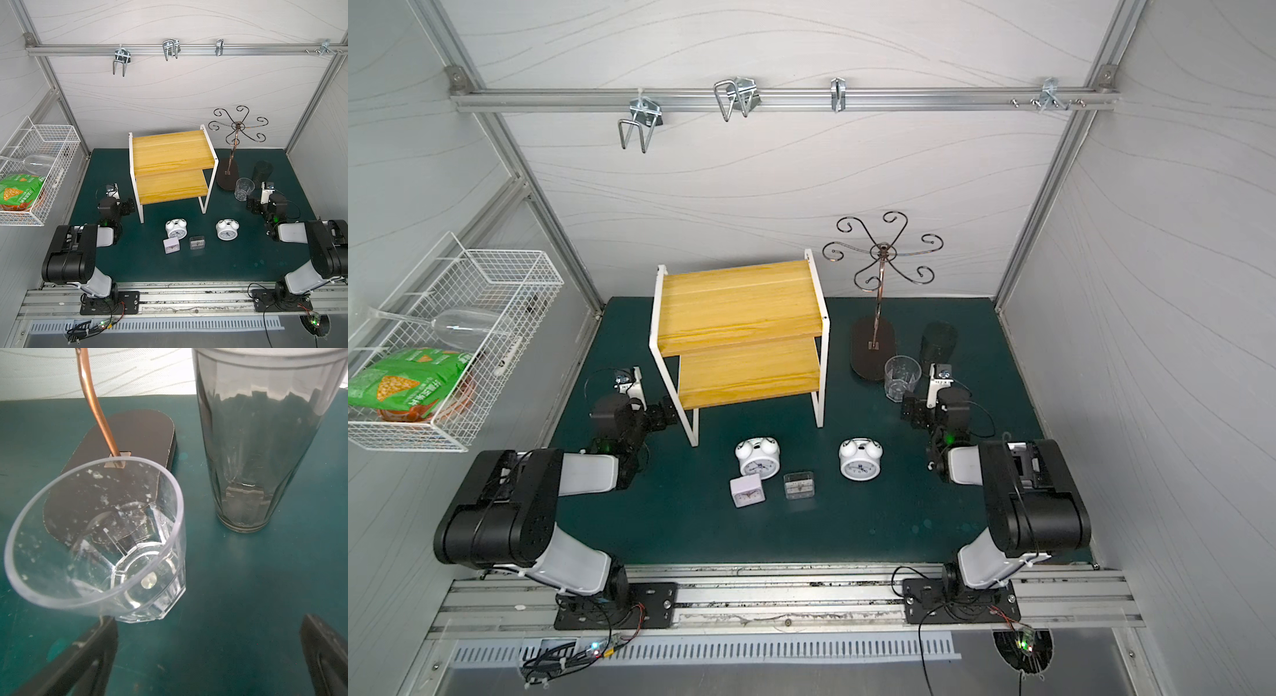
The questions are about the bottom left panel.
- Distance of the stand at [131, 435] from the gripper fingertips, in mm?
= 249
